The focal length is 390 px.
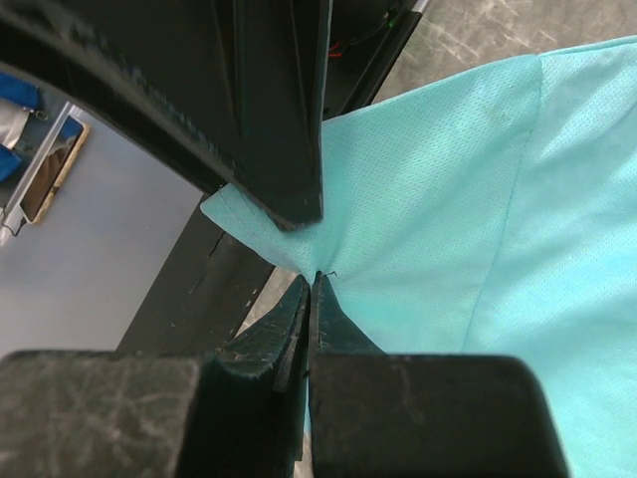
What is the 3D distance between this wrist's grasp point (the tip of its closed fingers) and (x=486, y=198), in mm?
106

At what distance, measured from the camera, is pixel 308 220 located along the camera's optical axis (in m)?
0.116

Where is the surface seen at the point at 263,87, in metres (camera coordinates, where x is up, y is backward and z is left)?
(0.038, -0.098, 0.016)

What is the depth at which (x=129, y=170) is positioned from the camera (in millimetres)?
466

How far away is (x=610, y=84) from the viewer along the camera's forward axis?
191mm

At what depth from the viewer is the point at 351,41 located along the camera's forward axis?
0.331 metres

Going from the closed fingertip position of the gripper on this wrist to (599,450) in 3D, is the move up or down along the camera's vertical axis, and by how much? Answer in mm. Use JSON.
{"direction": "down", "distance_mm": 82}

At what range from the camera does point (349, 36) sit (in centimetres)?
32.6

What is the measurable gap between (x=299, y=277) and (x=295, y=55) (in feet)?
0.237

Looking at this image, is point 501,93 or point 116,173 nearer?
point 501,93

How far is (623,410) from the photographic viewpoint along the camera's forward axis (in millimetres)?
183

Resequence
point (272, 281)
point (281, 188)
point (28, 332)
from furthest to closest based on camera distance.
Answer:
point (28, 332) > point (272, 281) > point (281, 188)

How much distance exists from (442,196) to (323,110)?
198mm

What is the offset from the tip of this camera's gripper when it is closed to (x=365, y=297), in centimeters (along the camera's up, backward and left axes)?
(-0.8, -2.1, -2.3)

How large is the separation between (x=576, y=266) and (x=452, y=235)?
0.243 ft

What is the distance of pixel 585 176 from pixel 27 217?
2.095 ft

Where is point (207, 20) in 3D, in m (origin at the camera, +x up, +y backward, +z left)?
(0.048, -0.086, 0.026)

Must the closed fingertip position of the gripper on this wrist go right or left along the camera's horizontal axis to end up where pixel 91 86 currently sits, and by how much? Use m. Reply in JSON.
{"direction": "left", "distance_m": 0.067}

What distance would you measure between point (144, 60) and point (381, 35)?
0.943 ft

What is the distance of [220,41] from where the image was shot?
8.9cm

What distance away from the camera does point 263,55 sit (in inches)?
3.78

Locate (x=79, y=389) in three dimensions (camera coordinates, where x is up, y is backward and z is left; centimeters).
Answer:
(-1.3, -3.2, 2.0)

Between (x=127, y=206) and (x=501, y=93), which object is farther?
(x=127, y=206)

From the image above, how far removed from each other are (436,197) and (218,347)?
235 millimetres

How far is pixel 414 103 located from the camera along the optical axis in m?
0.138

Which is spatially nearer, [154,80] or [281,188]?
[154,80]

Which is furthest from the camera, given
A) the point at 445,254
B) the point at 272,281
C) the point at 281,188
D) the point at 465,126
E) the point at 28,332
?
the point at 28,332
